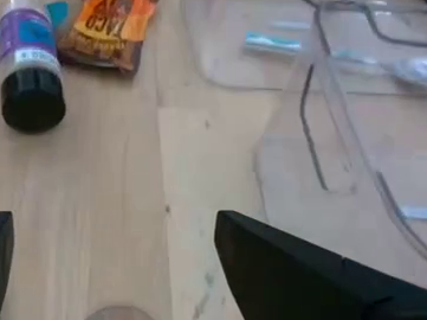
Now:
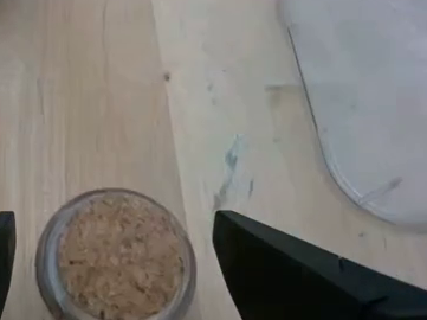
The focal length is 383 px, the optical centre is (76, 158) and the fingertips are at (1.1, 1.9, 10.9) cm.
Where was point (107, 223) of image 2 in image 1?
out of view
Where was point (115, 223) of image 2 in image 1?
out of view
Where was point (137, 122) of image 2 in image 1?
[143, 244]
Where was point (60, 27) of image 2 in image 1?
[92, 162]
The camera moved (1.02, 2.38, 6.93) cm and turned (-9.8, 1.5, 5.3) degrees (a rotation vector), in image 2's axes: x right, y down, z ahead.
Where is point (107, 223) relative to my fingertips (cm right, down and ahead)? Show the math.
Same point in image 1: out of view, so can't triangulate
Estimated depth ≈ 9.1 cm
Right of the camera = (x - centre x) × depth / focal length = (107 - 76) × 9.1 / 383 = 0.7 cm
Down from the camera = (y - centre y) × depth / focal length = (223 - 158) × 9.1 / 383 = 1.5 cm
Offset = (right, down, depth) - fingertips = (0.7, 1.5, 9.1) - (1.1, 1.9, 10.9) = (-0.4, -0.4, -1.8) cm
Would the fingertips close on that exact spot? yes
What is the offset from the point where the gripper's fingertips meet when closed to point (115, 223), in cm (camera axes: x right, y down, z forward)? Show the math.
Same point in image 1: out of view, so can't triangulate
Estimated depth ≈ 9.1 cm
Right of the camera = (x - centre x) × depth / focal length = (115 - 76) × 9.1 / 383 = 0.9 cm
Down from the camera = (y - centre y) × depth / focal length = (223 - 158) × 9.1 / 383 = 1.5 cm
Offset = (right, down, depth) - fingertips = (0.9, 1.5, 9.1) - (1.1, 1.9, 10.9) = (-0.2, -0.4, -1.8) cm
Would the fingertips close on that exact spot? yes
